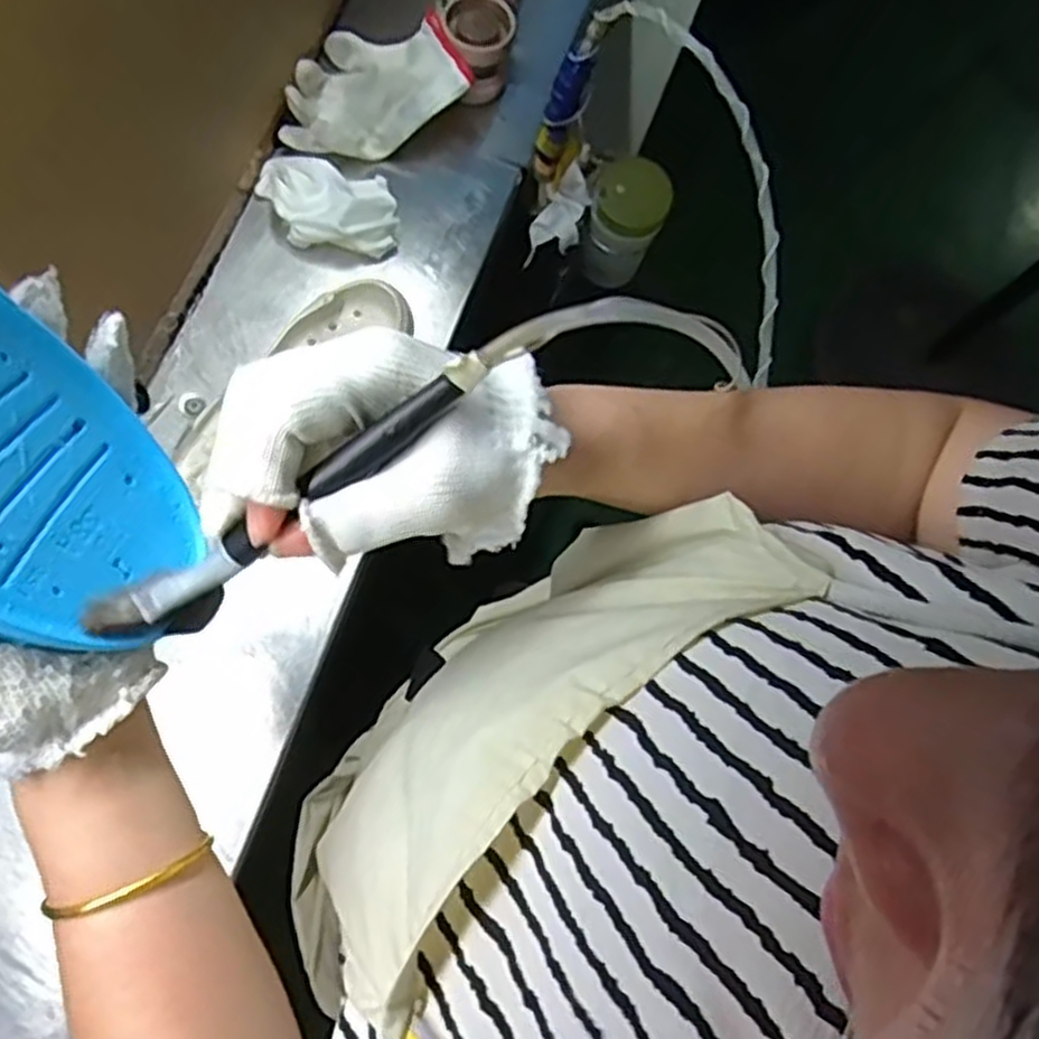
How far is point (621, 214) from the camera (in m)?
0.870
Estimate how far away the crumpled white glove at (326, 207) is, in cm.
75.9
